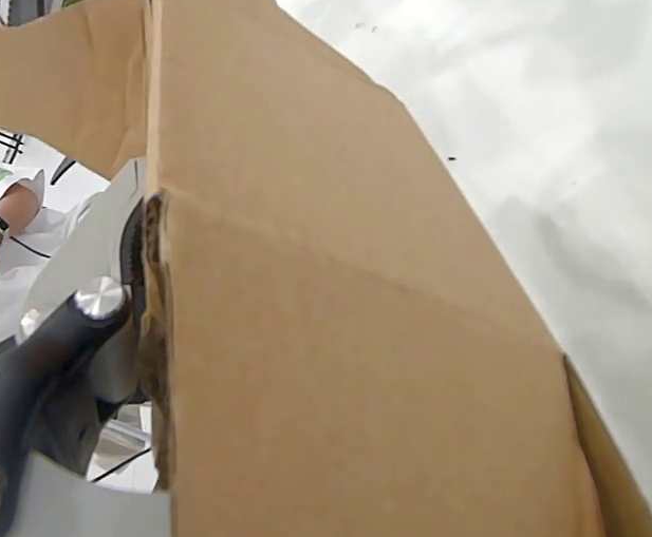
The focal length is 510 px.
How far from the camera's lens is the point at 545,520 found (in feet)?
0.293

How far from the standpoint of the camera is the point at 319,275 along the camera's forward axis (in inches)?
3.10

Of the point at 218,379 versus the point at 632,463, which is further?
the point at 632,463

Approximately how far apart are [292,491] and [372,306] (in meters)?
0.030

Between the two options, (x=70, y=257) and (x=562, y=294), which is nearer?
(x=70, y=257)

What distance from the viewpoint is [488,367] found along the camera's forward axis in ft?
0.312

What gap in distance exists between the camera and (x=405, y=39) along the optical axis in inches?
12.74

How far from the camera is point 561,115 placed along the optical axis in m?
0.239

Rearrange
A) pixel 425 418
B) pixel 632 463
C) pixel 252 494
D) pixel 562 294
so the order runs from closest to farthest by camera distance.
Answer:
pixel 252 494, pixel 425 418, pixel 632 463, pixel 562 294

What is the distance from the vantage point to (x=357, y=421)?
0.073 meters

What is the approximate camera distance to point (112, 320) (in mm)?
74

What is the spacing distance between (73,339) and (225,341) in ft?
0.089

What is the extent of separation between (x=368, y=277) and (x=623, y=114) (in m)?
0.185

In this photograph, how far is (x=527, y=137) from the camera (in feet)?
0.819

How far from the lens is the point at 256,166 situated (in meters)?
0.081

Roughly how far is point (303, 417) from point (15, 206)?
2.751 feet

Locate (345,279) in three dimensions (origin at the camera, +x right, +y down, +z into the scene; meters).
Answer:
(0.003, 0.001, 0.082)

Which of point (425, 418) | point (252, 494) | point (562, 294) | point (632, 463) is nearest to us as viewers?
point (252, 494)

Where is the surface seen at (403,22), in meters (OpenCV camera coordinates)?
(0.055, -0.163, 0.328)

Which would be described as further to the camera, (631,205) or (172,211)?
(631,205)

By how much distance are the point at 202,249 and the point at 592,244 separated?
19.5cm

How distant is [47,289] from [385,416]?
0.060m

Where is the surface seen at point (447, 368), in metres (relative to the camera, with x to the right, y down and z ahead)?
(0.018, 0.015, 0.088)
